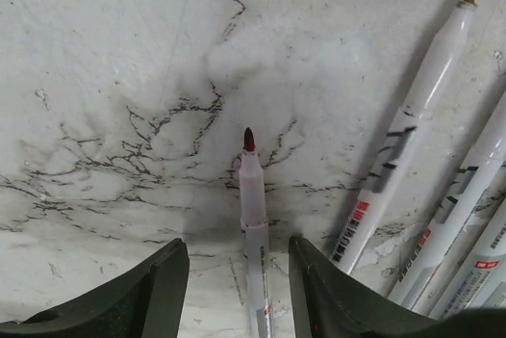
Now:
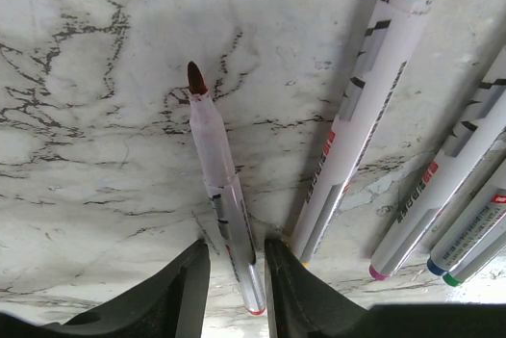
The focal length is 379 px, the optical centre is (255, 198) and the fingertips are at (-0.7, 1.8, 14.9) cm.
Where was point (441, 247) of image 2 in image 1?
[436, 311]
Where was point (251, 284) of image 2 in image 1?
[266, 331]
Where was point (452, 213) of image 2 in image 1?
[444, 280]
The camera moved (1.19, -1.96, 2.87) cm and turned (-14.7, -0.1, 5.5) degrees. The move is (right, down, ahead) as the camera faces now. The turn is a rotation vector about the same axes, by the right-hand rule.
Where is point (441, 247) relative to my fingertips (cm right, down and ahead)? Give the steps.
Same point in image 1: (436, 311)
Lens distortion: small
With the camera's turn undone = (436, 311) rotated by (14.7, 0.1, -5.5) degrees = (435, 194)
Shift in y = 194 - 247 = -53 px
Pixels from centre = 194 - 198 = -4 px
Depth = (focal length * move down - pixels from centre * move ahead) / shift = (379 * (-1.96) - (-4) * 2.87) / (-53) = (-742.84 - (-11.48)) / (-53) = -731.36 / (-53) = 13.8 cm
Right of the camera = (x - centre x) * depth / focal length = (441 - 255) * 13.8 / 379 = 6.8 cm
Down from the camera = (y - centre y) * depth / focal length = (247 - 198) * 13.8 / 379 = 1.8 cm
Offset = (right, down, depth) - fingertips = (6.8, 1.8, 13.8) - (-0.7, 1.8, 14.9) = (7.5, 0.0, -1.1) cm
Between the fingers? no
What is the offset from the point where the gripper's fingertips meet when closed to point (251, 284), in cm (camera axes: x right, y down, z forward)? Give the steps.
Same point in image 1: (266, 331)
Lens distortion: small
With the camera's turn undone = (266, 331) rotated by (14.7, 0.1, -5.5) degrees = (274, 227)
Shift in y = 227 - 284 = -57 px
Pixels from centre = 227 - 198 = 29 px
Depth = (focal length * move down - pixels from centre * move ahead) / shift = (379 * (-1.96) - 29 * 2.87) / (-57) = (-742.84 - 83.23) / (-57) = -826.07 / (-57) = 14.5 cm
Right of the camera = (x - centre x) * depth / focal length = (251 - 255) * 14.5 / 379 = -0.2 cm
Down from the camera = (y - centre y) * depth / focal length = (284 - 198) * 14.5 / 379 = 3.3 cm
Offset = (right, down, depth) - fingertips = (-0.2, 3.3, 14.5) - (-0.7, 1.8, 14.9) = (0.5, 1.5, -0.4) cm
Between the fingers? yes
